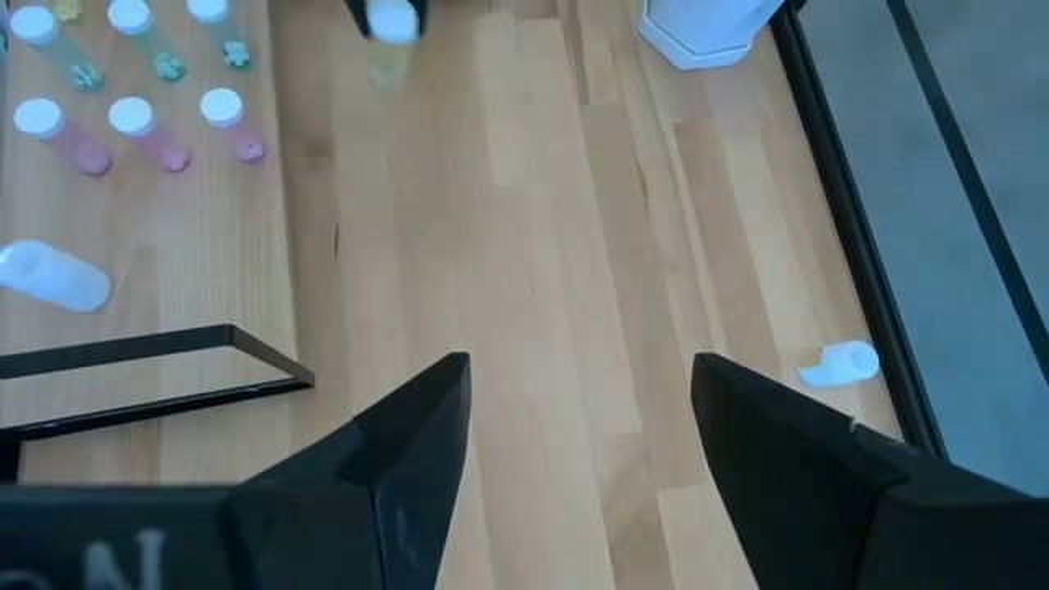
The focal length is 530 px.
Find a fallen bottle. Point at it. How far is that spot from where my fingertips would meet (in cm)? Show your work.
Where the fingertips would meet: at (574, 382), depth ≈ 10.9 cm
Fallen bottle: at (840, 364), depth ≈ 43.3 cm
Ahead = object depth - fingertip depth = 43.3 - 10.9 = 32.4 cm
Right of the fingertips ≈ 25.1 cm
Down from the fingertips ≈ 4.1 cm
Straight-line distance = √(ahead² + right² + down²) = √(32.4² + 25.1² + 4.1²) = 41.2 cm
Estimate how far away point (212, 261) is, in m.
0.395
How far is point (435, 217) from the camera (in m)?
0.478
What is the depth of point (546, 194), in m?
0.499
